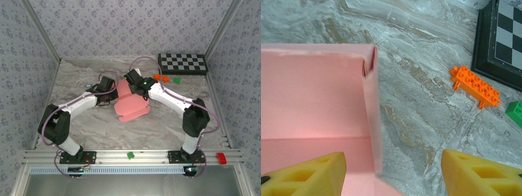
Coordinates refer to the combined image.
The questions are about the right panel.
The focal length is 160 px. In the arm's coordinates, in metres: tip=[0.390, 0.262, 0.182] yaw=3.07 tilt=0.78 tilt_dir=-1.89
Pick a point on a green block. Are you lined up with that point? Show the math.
Green block: at (516, 112)
Going straight down, the gripper lands at: (368, 152)
Gap right in the image ≈ 0.289 m
Gap up in the image ≈ 0.069 m
Image right, in the arm's axes = (cos(yaw), sin(yaw)) = (cos(3.07), sin(3.07)) = (-0.997, 0.072)
Image up, in the arm's axes = (-sin(yaw), cos(yaw)) = (-0.072, -0.997)
Move = gap right × image right + gap up × image up = 0.289 × (-0.997, 0.072) + 0.069 × (-0.072, -0.997) = (-0.293, -0.048) m
Goal = tip + move = (0.390, 0.262) + (-0.293, -0.048) = (0.097, 0.214) m
Length of the move = √((-0.293)² + (-0.048)²) = 0.297 m
Lined up (within 0.02 m)? 0.297 ≥ 0.02, so no
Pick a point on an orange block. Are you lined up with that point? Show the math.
Orange block: at (475, 86)
Going straight down, the gripper lands at: (368, 152)
Gap right in the image ≈ 0.195 m
Gap up in the image ≈ 0.114 m
Image right, in the arm's axes = (cos(yaw), sin(yaw)) = (cos(3.07), sin(3.07)) = (-0.997, 0.072)
Image up, in the arm's axes = (-sin(yaw), cos(yaw)) = (-0.072, -0.997)
Move = gap right × image right + gap up × image up = 0.195 × (-0.997, 0.072) + 0.114 × (-0.072, -0.997) = (-0.203, -0.100) m
Goal = tip + move = (0.390, 0.262) + (-0.203, -0.100) = (0.187, 0.162) m
Length of the move = √((-0.203)² + (-0.100)²) = 0.226 m
Lined up (within 0.02 m)? 0.226 ≥ 0.02, so no
